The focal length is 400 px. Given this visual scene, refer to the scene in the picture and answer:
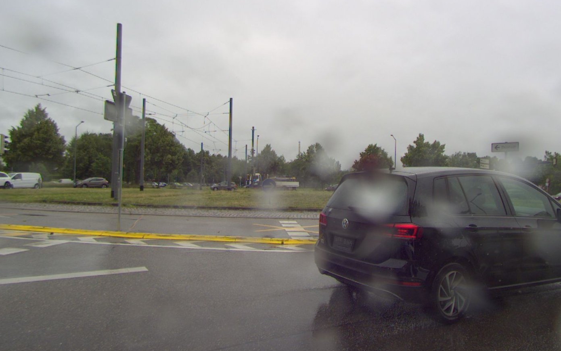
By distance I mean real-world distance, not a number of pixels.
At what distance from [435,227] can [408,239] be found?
1.72 feet

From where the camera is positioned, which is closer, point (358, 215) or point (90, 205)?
point (358, 215)

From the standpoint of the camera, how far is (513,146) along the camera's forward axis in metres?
20.3

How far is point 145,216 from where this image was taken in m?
11.7

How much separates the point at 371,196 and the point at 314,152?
72584 millimetres

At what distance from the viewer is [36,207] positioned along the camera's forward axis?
13.3 m

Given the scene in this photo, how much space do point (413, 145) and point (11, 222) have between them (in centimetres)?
6627

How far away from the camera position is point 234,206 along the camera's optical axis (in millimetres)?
14718

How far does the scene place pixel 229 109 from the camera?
3751 cm

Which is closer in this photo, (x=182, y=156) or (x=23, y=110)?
(x=23, y=110)

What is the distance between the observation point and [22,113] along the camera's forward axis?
191 ft

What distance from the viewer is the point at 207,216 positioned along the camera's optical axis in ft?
39.6

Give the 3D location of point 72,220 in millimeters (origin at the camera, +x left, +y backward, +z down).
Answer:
(5413, -10258, 1129)

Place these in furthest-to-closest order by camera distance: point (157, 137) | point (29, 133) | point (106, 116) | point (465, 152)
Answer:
point (157, 137) → point (29, 133) → point (465, 152) → point (106, 116)

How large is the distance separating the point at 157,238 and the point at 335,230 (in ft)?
18.1

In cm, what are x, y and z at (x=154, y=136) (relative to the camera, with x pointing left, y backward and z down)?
(2332, -7316, -693)

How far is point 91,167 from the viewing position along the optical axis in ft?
237

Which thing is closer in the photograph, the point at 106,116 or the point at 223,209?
the point at 223,209

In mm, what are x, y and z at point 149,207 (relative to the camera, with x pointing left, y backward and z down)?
(4519, -13698, 1054)

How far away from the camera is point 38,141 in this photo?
191 feet

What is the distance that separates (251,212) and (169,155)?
201 feet

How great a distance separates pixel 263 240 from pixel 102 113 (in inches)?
429

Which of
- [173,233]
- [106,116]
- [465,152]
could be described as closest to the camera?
[173,233]
